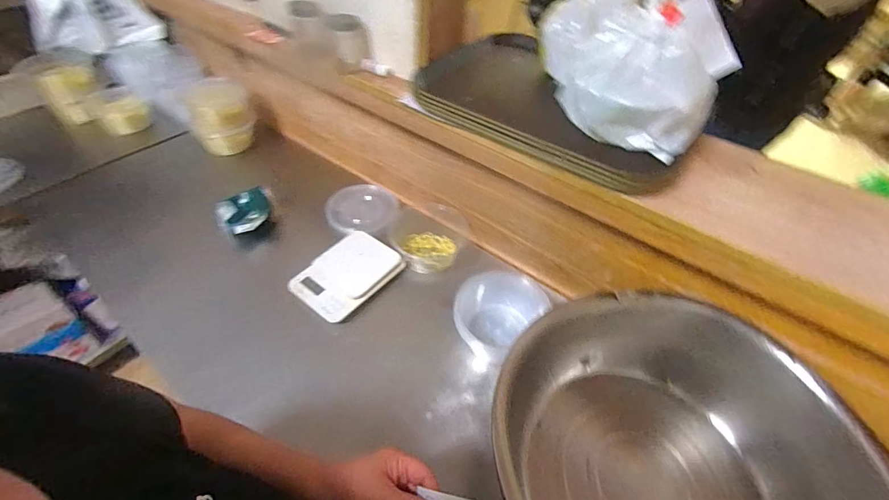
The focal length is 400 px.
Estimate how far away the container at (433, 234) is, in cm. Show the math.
Edges: (388, 238), (468, 238)
Real size ≈ 17.8 cm
Apparent size = 468 − 388 = 80 px
Distance = focal length × real size ÷ apparent size = 400 × 17.8 ÷ 80 = 89.0 cm
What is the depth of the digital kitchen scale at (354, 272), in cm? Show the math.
Edges: (309, 308), (384, 243)
Real size ≈ 19.8 cm
Apparent size = √((384 − 309)² + (308 − 243)²) = 99 px
Distance = focal length × real size ÷ apparent size = 400 × 19.8 ÷ 99 = 80.0 cm
